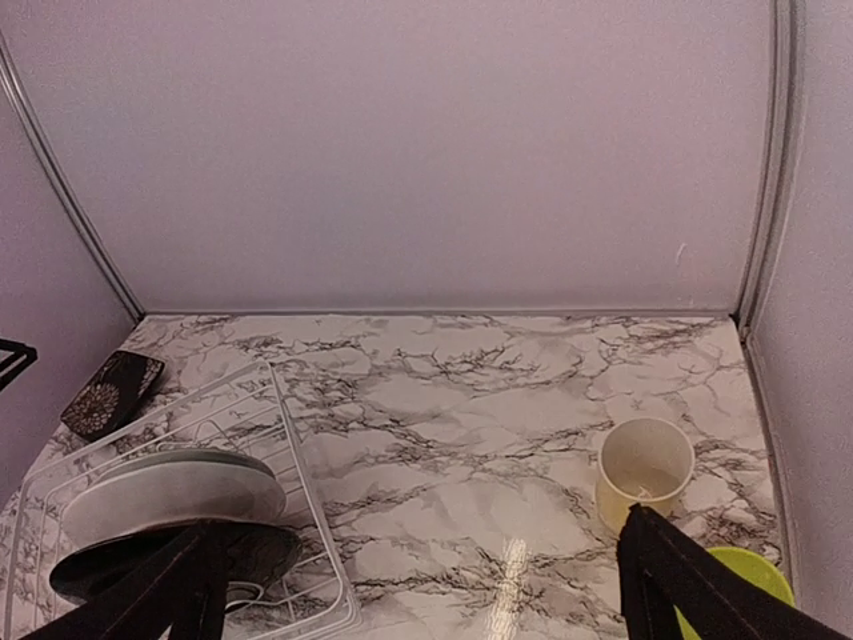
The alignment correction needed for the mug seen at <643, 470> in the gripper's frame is 209 mm to the right and 200 mm down.
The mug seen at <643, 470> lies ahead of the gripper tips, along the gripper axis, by 209 mm.
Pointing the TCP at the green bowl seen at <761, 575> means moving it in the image down.
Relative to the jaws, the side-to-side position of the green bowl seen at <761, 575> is 250 mm to the right.
